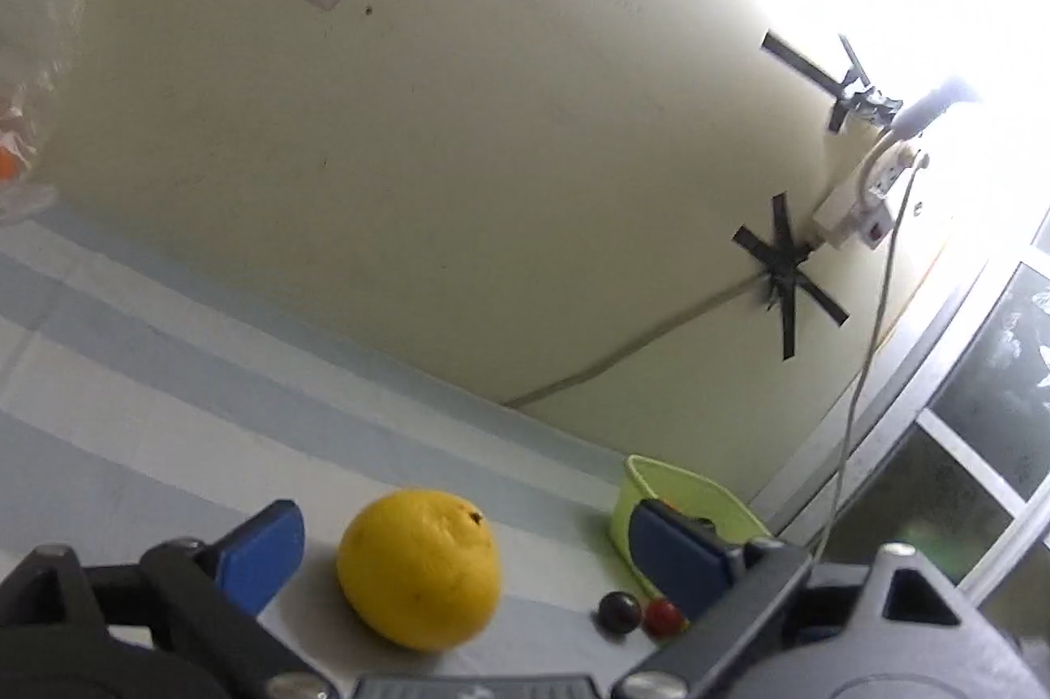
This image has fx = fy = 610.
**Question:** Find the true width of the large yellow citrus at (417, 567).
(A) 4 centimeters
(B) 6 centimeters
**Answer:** B

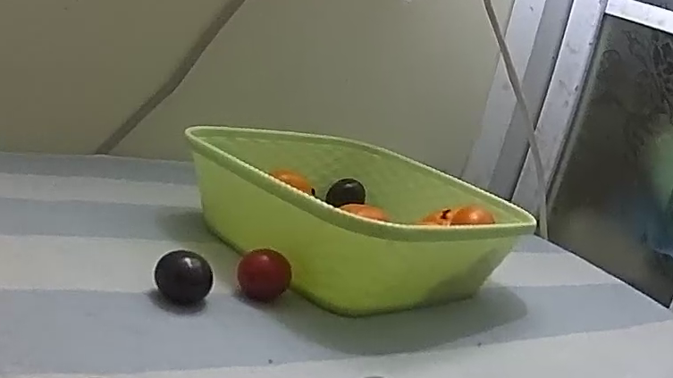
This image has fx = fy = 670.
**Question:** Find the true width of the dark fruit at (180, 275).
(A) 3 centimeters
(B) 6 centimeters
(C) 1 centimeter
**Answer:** A

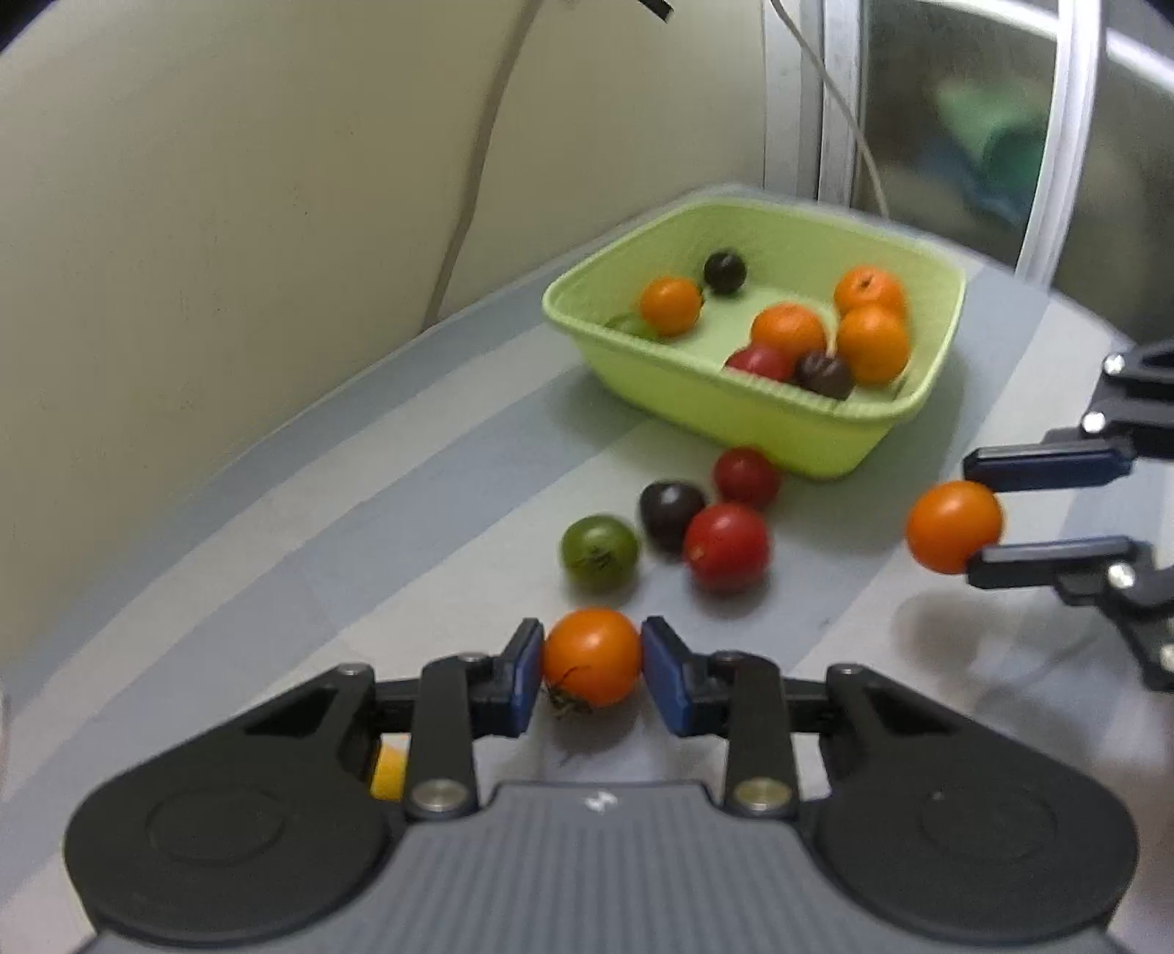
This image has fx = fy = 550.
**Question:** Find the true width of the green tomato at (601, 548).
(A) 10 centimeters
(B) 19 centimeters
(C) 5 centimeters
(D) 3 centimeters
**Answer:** D

